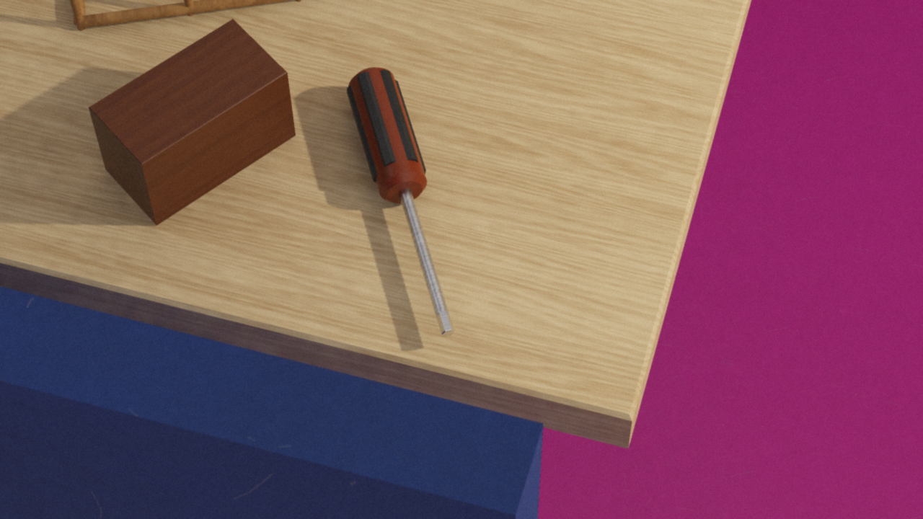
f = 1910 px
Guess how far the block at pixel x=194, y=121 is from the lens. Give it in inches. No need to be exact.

34 inches

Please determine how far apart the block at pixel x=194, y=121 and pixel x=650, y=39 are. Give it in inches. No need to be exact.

9 inches

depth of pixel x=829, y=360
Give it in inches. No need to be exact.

69 inches

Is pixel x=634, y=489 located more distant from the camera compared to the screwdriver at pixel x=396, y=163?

Yes

